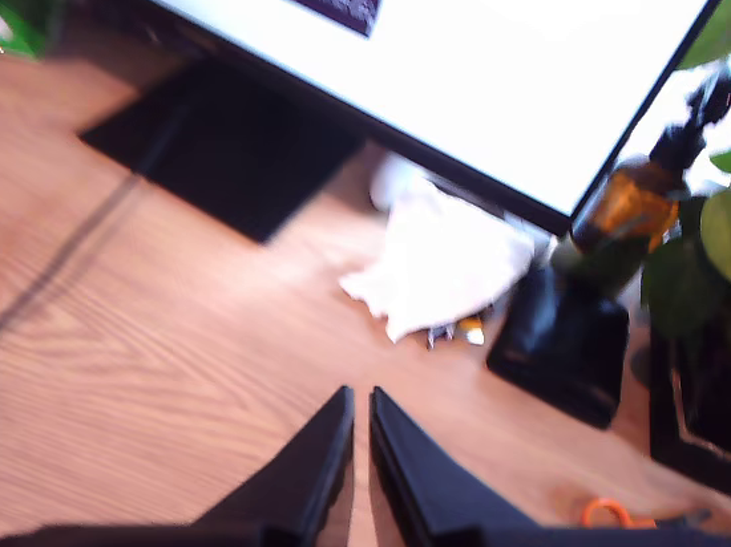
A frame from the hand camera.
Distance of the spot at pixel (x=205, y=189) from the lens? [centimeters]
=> It's 48.2 centimeters away.
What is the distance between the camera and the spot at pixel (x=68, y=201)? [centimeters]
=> Close to 44.7 centimeters.
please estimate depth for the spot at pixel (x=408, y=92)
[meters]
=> It's about 0.368 meters away.
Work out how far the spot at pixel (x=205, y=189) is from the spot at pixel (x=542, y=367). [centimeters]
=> Approximately 29.1 centimeters.
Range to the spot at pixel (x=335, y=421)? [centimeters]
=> 11.0 centimeters, roughly.
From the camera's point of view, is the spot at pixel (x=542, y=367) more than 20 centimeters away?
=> Yes
